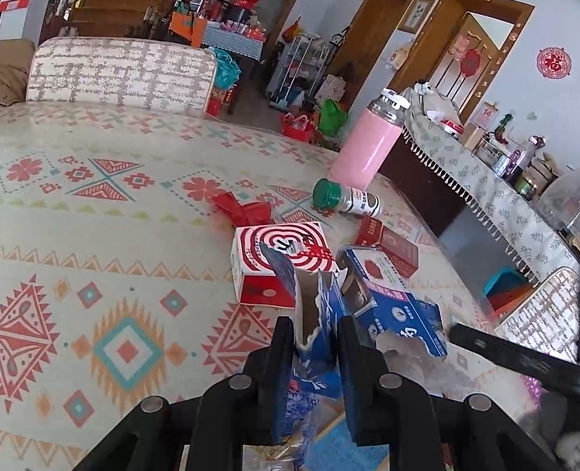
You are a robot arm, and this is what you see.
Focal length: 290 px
Find the distance between the spot at (x=349, y=67) and the camera.
[A] 7.18m [B] 3.34m [C] 4.90m

[B] 3.34m

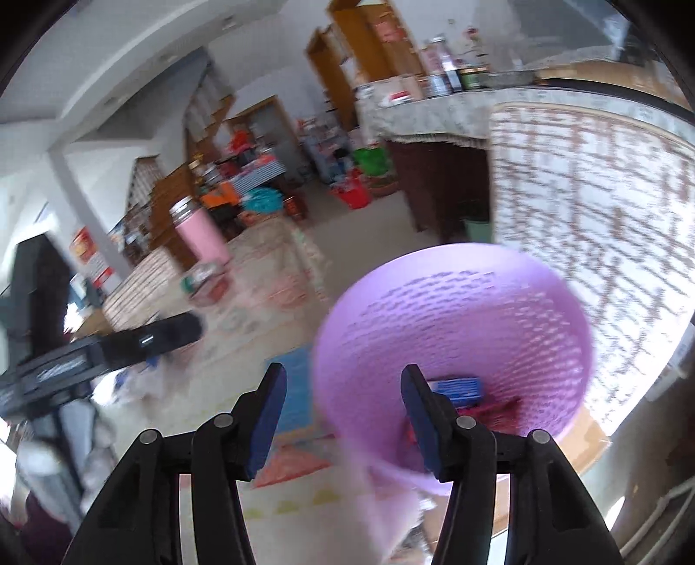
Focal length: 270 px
Find the distance between the spot at (x=198, y=195) and the camera.
[A] 2.52m [B] 1.60m [C] 3.97m [D] 1.01m

[A] 2.52m

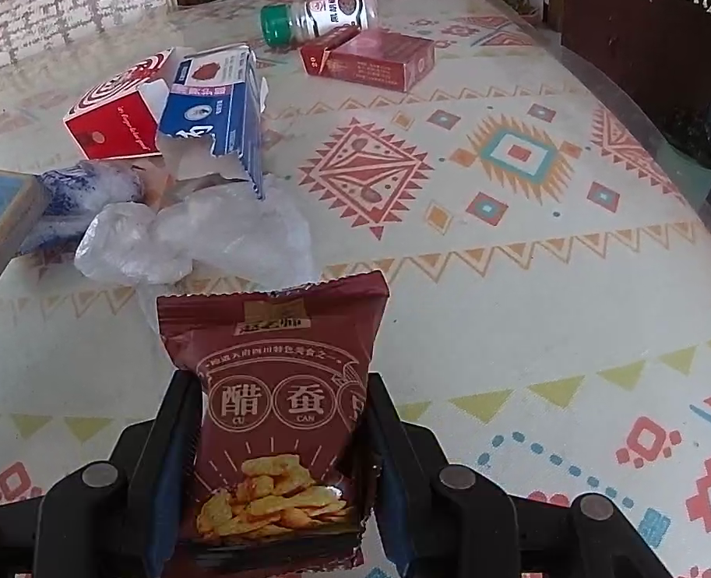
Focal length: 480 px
Find the distance between the spot at (x=550, y=198) and the camera.
[A] 1.13m [B] 0.24m [C] 0.52m

[B] 0.24m

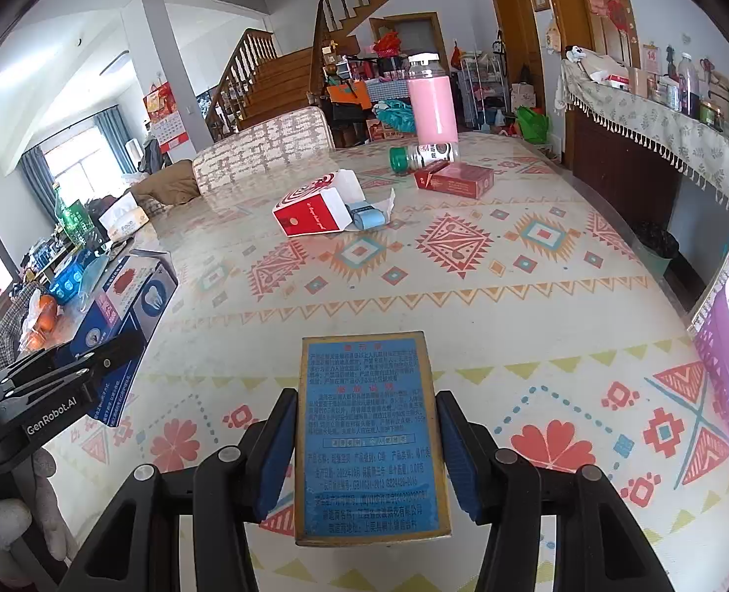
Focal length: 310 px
Find the distance between the spot at (x=403, y=294) and the camera.
[A] 0.46m [B] 0.12m [C] 0.24m [D] 0.89m

[C] 0.24m

